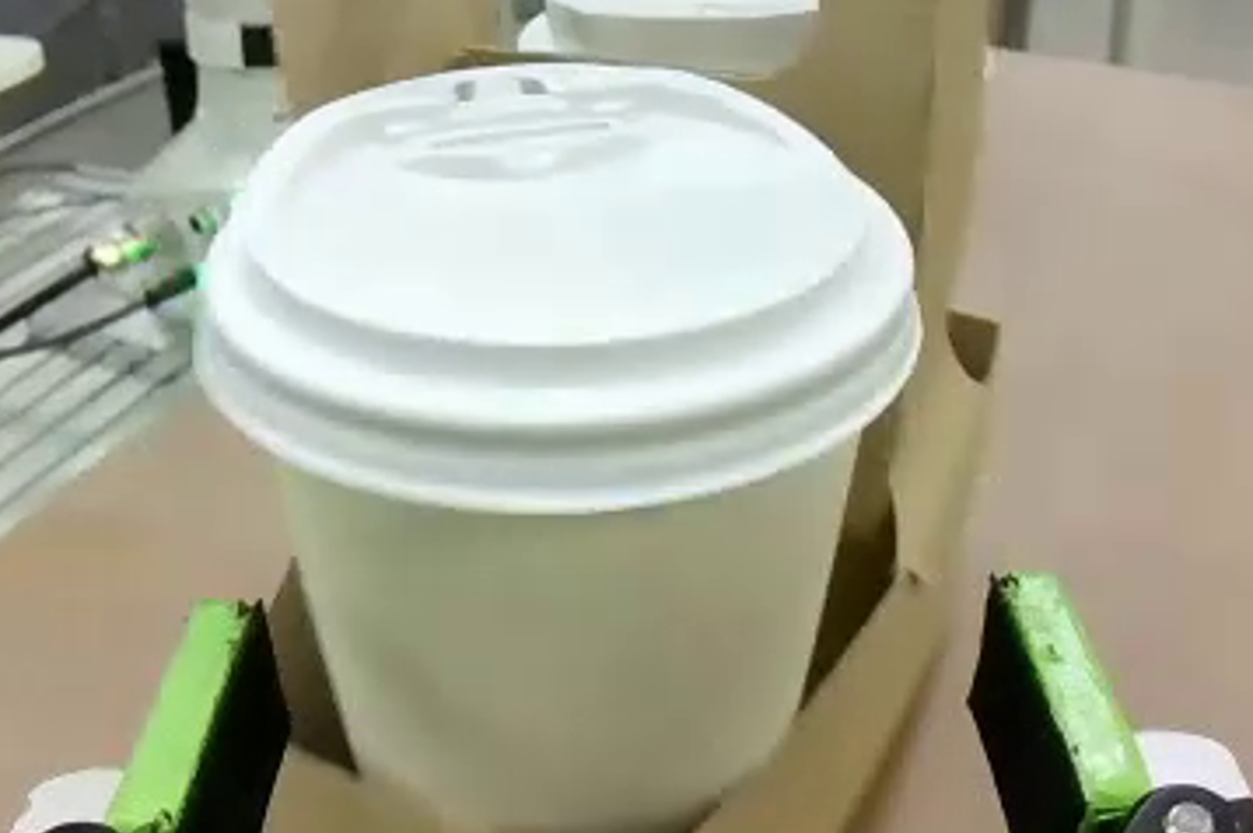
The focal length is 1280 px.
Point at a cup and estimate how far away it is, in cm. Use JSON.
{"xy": [558, 330], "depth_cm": 12.9}
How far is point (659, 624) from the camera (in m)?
0.148
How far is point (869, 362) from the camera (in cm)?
14.0
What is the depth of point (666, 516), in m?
0.139
